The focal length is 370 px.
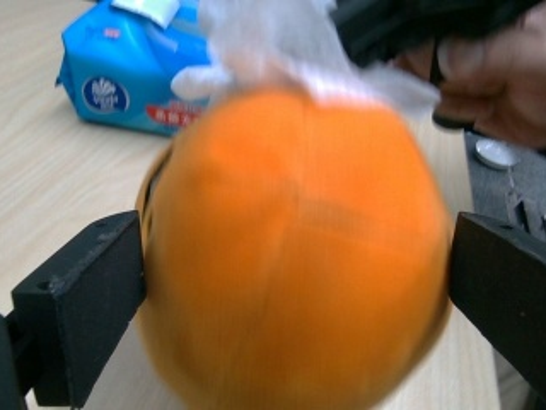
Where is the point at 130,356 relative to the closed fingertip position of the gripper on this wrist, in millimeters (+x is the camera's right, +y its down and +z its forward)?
(-73, 63, 57)

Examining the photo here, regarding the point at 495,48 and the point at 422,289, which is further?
the point at 495,48

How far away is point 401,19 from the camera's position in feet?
0.397

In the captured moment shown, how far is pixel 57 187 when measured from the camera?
240 mm

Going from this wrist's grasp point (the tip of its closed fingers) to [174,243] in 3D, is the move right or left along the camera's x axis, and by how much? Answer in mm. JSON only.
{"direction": "left", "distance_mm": 29}

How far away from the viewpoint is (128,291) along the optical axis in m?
0.084

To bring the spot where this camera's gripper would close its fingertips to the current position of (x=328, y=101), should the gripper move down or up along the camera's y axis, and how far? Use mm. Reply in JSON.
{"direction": "up", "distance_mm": 37}

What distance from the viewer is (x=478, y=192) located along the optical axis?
1.368 meters

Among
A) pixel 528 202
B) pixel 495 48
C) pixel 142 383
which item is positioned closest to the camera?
pixel 495 48

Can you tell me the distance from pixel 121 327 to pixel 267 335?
0.034m

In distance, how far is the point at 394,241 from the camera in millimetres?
81

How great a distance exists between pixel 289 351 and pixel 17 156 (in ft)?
0.843

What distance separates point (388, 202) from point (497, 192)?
1527mm

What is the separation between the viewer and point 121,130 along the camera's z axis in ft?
0.957

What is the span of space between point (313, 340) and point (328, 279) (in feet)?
0.067

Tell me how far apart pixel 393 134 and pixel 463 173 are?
0.800ft

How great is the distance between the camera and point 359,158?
0.090 metres

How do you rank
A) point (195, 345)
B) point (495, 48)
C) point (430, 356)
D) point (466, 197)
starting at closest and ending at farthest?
point (195, 345)
point (495, 48)
point (430, 356)
point (466, 197)

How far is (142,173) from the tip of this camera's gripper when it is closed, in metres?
0.179

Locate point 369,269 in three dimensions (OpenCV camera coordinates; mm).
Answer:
(20, 13, 79)

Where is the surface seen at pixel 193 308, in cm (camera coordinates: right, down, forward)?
(-1.8, 2.3, 8.1)

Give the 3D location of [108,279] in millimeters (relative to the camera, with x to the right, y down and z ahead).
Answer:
(-34, 15, 75)

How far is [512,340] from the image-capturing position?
7.8 centimetres

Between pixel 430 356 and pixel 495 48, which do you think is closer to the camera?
pixel 495 48

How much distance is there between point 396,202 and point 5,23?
50.1 centimetres

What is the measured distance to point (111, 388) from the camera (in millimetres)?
160

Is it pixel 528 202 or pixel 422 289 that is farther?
pixel 528 202
